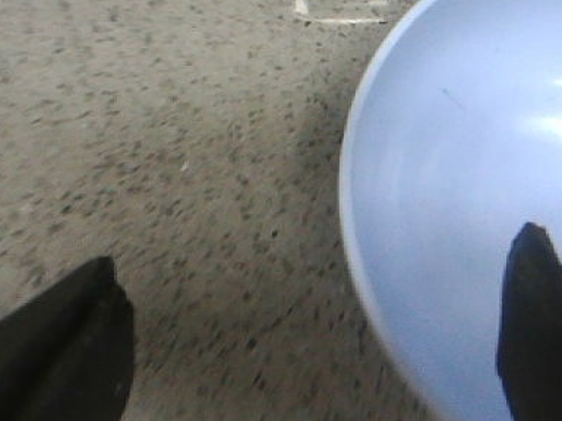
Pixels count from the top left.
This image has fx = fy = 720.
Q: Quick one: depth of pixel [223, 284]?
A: The depth of pixel [223, 284] is 21.8 cm.
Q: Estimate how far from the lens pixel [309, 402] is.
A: Relative to the camera, pixel [309, 402] sits at a depth of 21.2 cm.
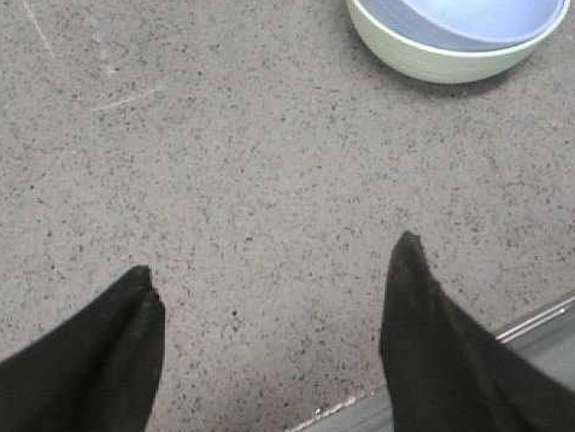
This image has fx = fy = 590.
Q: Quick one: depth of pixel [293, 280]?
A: The depth of pixel [293, 280] is 31.5 cm.
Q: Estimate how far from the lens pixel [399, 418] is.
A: Relative to the camera, pixel [399, 418] sits at a depth of 10.9 cm.
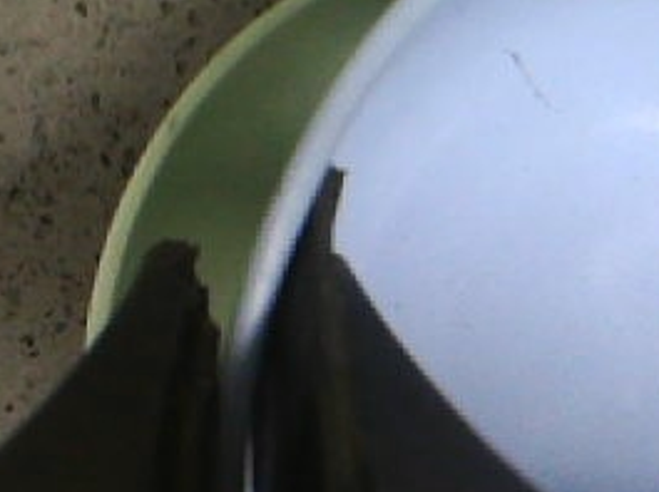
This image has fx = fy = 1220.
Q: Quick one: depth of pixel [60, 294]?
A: The depth of pixel [60, 294] is 21.5 cm.
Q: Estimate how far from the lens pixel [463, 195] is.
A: Relative to the camera, pixel [463, 195] sits at a depth of 15.0 cm.
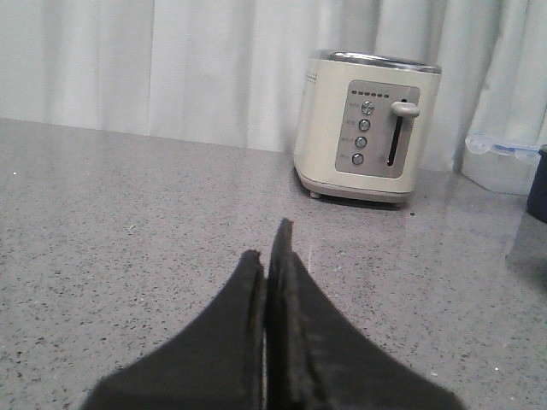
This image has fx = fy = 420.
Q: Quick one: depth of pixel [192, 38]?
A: The depth of pixel [192, 38] is 70.7 cm.
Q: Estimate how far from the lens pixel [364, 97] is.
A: Relative to the camera, pixel [364, 97] sits at a depth of 47.8 cm.
